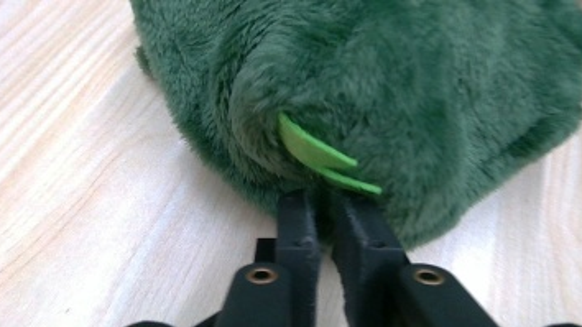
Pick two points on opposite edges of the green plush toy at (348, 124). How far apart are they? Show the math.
Real span ≈ 13.0 cm
Edge pixels: (176, 124), (579, 124)
Span in the image = 579 - 176 = 403 px
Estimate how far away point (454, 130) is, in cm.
10.1
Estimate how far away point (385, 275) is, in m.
0.07
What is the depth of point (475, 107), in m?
0.11
